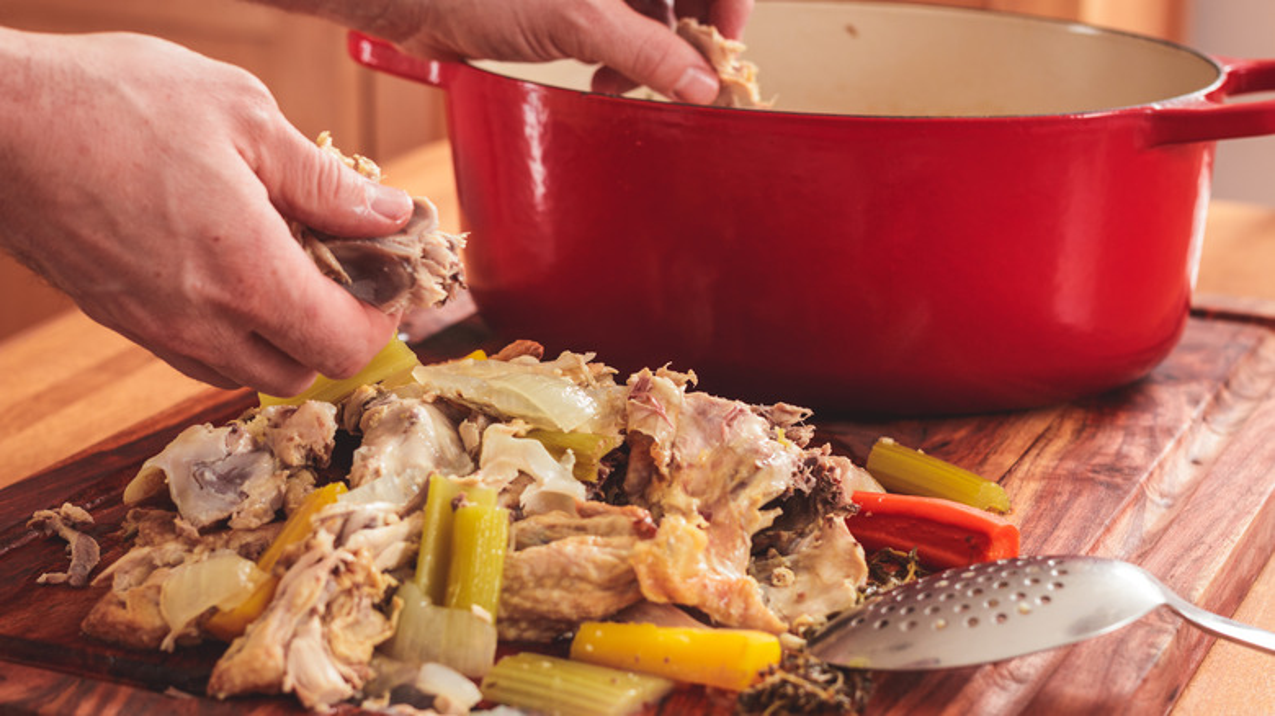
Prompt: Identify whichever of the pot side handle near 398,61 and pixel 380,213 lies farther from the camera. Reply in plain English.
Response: The pot side handle near 398,61 is further away.

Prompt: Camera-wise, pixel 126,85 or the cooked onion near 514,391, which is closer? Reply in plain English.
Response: Pixel 126,85 is nearer.

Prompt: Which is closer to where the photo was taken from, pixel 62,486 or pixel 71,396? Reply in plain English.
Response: Pixel 62,486.

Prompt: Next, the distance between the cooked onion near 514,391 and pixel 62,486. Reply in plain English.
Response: About 18.5 centimeters apart.

